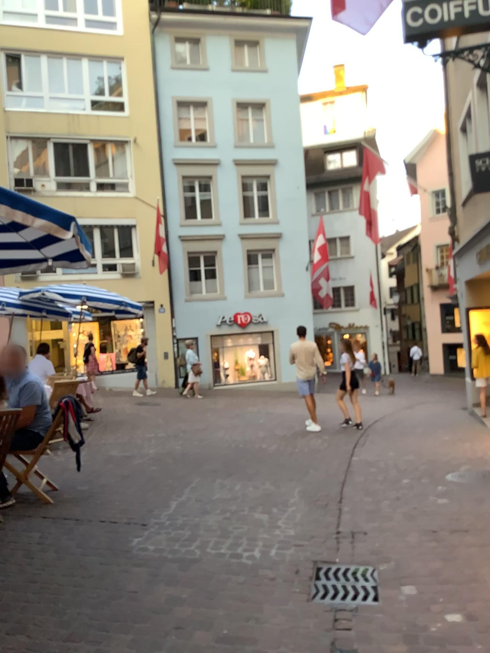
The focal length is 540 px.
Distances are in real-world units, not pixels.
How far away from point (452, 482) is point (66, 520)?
10.5 feet

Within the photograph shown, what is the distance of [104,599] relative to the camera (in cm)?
285

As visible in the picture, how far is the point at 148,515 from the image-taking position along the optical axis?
4137 millimetres

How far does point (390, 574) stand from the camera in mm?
3104

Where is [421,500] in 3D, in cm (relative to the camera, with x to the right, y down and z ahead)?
(142, 144, 429)

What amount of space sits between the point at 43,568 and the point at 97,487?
1645 mm

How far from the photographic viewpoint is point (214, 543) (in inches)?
142

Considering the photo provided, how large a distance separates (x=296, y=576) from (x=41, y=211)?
2.47 meters

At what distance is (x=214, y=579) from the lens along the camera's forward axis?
3.09 meters

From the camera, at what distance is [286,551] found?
11.4ft

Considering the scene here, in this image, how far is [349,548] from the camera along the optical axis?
11.5 feet

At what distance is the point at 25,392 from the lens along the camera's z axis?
4551mm

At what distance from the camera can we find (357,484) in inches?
189

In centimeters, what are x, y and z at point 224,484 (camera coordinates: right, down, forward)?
(-18, 150, 489)

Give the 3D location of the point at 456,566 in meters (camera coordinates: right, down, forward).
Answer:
(1.24, 1.44, 3.12)
